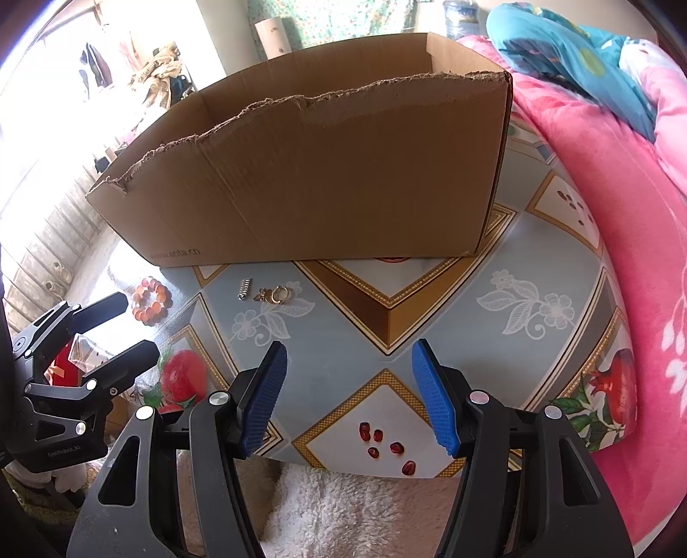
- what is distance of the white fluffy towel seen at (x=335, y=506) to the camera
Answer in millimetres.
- approx. 98 millimetres
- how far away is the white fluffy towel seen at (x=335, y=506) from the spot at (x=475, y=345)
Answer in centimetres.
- approx. 11.2 centimetres
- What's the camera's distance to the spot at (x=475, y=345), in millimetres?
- approx. 125 millimetres
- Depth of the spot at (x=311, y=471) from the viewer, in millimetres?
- approx. 110 millimetres
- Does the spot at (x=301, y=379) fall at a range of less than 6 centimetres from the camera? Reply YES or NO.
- NO
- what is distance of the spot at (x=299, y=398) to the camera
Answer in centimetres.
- approx. 13.1 centimetres
